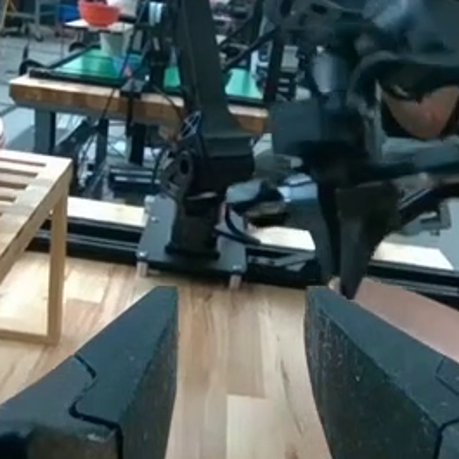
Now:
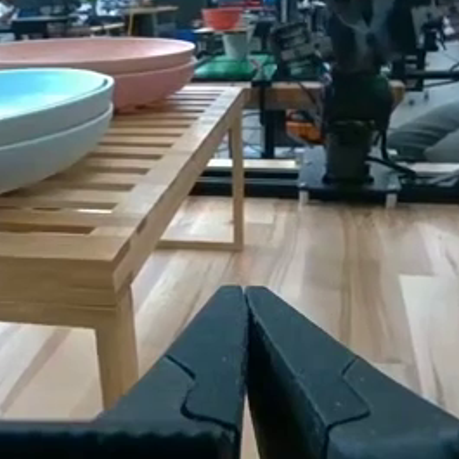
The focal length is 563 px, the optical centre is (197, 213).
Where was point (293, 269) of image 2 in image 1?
hidden
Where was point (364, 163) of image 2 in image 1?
[211, 236]
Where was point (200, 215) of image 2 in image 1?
[20, 280]
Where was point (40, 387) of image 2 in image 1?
out of view
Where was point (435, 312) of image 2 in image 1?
[256, 455]
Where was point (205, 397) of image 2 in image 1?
on the gripper
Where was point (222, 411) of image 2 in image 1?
on the gripper
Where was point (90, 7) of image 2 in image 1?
out of view
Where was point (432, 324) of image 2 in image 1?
out of view
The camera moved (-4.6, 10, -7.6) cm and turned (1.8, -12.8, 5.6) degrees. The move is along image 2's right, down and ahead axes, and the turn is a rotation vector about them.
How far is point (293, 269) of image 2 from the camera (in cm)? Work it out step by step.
Same point in image 1: hidden, so can't triangulate
Estimated depth ~ 54.5 cm
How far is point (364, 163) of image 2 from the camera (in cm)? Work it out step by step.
Same point in image 1: (211, 236)
Lens distortion: small
With the camera's turn undone = (211, 236) rotated by (-1.8, 12.8, -5.6) degrees = (343, 247)
Shift in y = 247 - 163 = 84 px
Pixels from centre = 247 - 213 = 34 px
Depth = (focal length * move down - pixels from centre * move ahead) / shift = (563 * 10 - 34 * (-7.6)) / 84 = (5630 - (-258.4)) / 84 = 5888.4 / 84 = 70.1 cm
